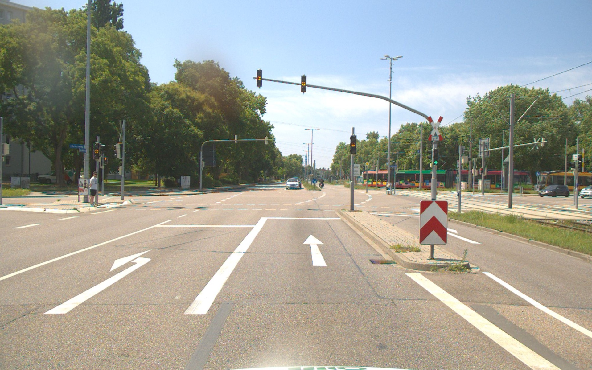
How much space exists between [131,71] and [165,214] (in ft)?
116

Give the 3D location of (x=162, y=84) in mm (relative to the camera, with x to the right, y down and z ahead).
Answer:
(-18134, -12185, 65126)

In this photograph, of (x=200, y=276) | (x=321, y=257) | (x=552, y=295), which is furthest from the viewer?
(x=321, y=257)

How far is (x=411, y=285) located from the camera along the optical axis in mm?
7364

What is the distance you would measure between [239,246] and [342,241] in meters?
2.57

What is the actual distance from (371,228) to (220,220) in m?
6.21

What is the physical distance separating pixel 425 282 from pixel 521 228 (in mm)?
9732

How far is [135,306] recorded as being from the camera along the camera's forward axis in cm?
609

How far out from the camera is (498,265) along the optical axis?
354 inches

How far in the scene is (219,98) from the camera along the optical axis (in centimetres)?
6152

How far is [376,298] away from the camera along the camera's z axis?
651 centimetres

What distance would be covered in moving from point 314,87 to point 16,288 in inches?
805

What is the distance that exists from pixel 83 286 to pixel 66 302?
91 cm

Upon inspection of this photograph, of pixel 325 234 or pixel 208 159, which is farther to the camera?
pixel 208 159

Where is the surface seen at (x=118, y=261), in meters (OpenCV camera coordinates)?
(-3.35, 1.39, 9.18)

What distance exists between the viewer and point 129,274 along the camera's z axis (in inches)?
311

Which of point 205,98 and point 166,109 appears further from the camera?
point 205,98

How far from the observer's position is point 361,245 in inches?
448

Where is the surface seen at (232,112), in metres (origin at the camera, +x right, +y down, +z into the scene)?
(-8.90, -8.56, 64.26)

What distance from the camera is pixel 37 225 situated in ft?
53.1

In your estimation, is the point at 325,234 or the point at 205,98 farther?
the point at 205,98

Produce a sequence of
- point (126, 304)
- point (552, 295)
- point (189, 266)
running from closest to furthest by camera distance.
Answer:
1. point (126, 304)
2. point (552, 295)
3. point (189, 266)

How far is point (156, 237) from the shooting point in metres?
12.9
